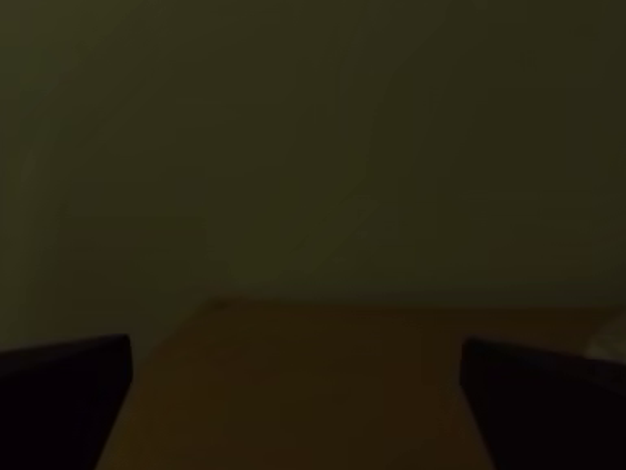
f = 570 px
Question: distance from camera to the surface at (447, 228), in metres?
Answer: Estimated at 0.574 metres.

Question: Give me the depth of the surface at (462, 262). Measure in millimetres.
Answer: 579 millimetres or so.

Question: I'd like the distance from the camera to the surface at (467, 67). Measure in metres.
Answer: Roughly 0.529 metres from the viewpoint.

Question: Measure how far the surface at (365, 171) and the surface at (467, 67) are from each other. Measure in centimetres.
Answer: About 15.0 centimetres, straight-line.

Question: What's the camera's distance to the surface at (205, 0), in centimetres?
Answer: 55.8 centimetres.

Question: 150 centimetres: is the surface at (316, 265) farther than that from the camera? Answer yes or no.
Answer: No.

